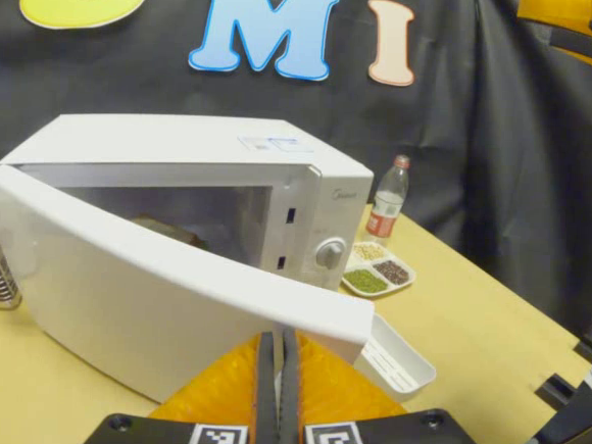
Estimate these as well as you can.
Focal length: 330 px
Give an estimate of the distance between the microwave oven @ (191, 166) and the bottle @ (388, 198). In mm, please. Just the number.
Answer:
463
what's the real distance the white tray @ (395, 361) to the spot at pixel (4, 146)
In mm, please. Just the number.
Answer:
845
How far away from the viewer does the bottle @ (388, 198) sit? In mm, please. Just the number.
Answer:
668
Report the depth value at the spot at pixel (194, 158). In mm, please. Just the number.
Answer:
325
